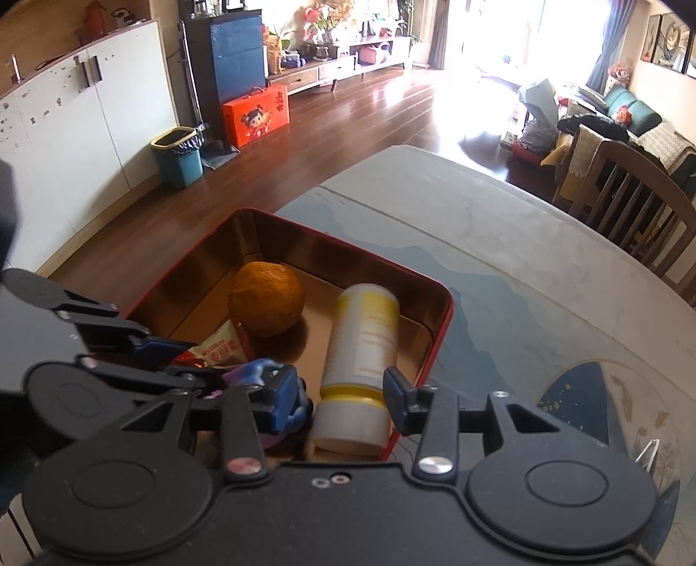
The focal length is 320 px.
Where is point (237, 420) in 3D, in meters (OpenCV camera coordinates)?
(-0.026, 0.031, 0.075)

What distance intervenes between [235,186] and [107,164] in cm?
74.2

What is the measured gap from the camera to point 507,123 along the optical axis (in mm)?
2114

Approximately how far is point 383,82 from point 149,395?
12.126ft

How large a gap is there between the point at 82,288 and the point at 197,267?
56.58 inches

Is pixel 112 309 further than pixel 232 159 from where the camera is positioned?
No

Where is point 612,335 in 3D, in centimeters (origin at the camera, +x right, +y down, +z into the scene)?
(28.9, 4.1, 25.5)

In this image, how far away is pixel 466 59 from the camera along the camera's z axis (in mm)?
3329

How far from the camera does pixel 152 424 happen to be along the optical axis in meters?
0.074

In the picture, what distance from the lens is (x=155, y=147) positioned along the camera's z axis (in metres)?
1.374

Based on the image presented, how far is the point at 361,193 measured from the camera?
0.365 m

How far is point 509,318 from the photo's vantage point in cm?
26.6

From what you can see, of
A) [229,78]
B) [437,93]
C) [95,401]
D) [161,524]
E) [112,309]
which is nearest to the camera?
[161,524]

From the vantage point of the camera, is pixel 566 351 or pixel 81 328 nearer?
pixel 81 328

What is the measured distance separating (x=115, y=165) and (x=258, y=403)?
1816mm

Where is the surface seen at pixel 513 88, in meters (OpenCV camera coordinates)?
(1.518, -1.853, 2.127)

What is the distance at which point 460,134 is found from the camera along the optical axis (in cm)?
221.5

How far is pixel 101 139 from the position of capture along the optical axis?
1.134 m

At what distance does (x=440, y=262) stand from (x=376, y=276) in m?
0.102

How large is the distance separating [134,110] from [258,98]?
821 millimetres

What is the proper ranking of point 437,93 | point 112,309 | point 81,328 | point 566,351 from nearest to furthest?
point 81,328
point 112,309
point 566,351
point 437,93

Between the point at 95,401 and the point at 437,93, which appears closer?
the point at 95,401

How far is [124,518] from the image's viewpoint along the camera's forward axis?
3.5cm
